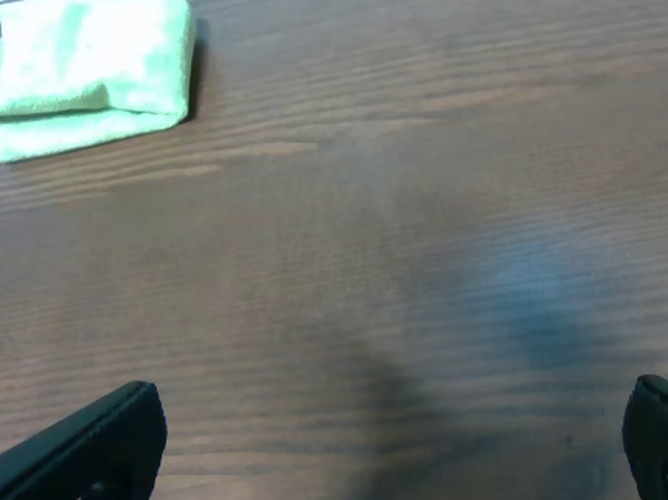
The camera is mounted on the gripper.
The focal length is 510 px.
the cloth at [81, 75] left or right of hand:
left
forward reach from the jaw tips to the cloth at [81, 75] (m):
0.28
